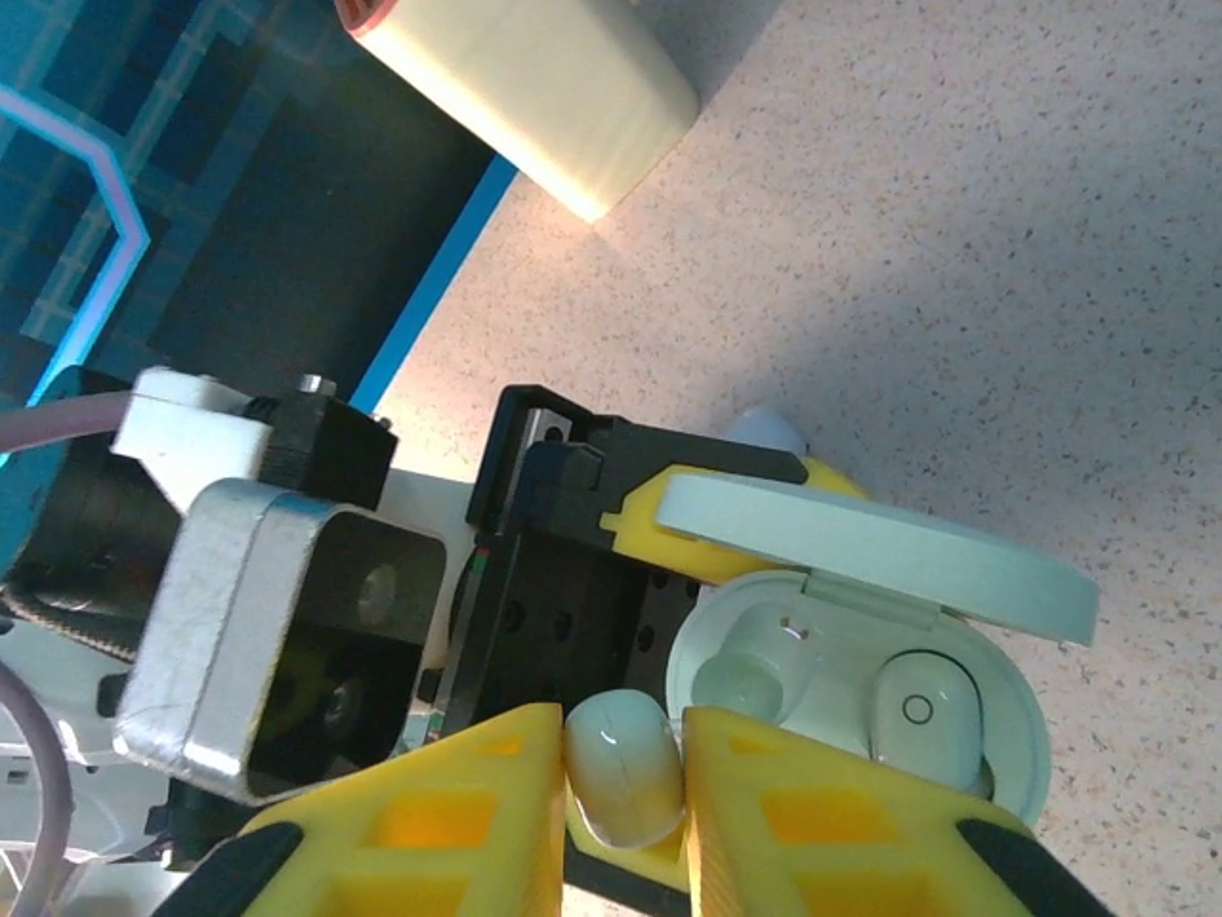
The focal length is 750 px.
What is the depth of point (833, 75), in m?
0.453
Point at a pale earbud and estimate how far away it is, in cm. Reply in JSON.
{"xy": [927, 734], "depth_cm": 10.4}
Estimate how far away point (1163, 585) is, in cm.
27.0
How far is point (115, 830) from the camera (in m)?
0.359
